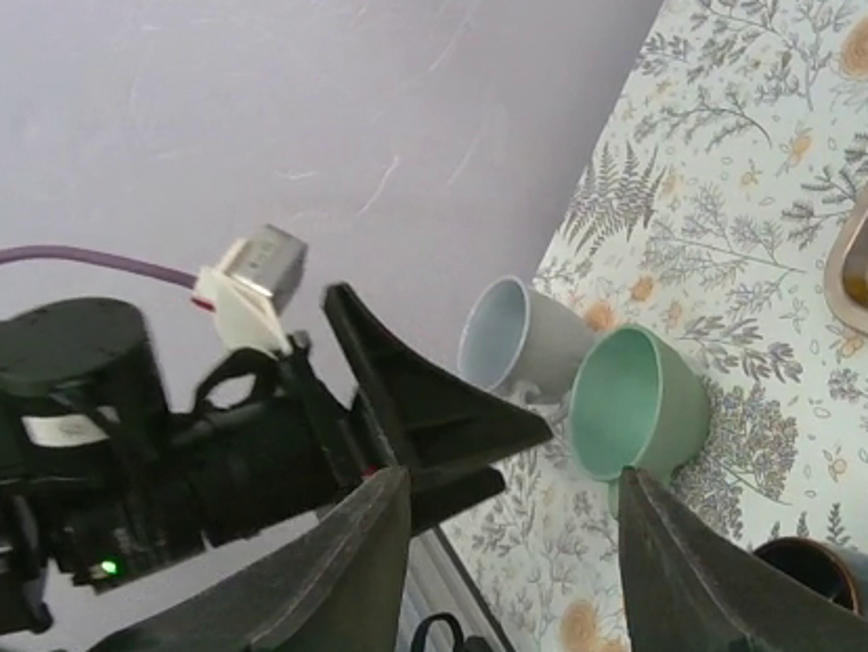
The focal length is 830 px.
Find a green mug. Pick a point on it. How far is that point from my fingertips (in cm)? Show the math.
Where the fingertips would meet: at (513, 484), depth ≈ 14.9 cm
Green mug: at (615, 426), depth ≈ 51.8 cm
Forward = object depth - fingertip depth = 51.8 - 14.9 = 36.9 cm
Right of the fingertips ≈ 6.1 cm
Down from the fingertips ≈ 1.1 cm
Total distance = √(forward² + right² + down²) = √(36.9² + 6.1² + 1.1²) = 37.4 cm
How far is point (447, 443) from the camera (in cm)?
36.5
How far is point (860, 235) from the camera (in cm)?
43.5
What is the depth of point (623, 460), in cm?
49.9
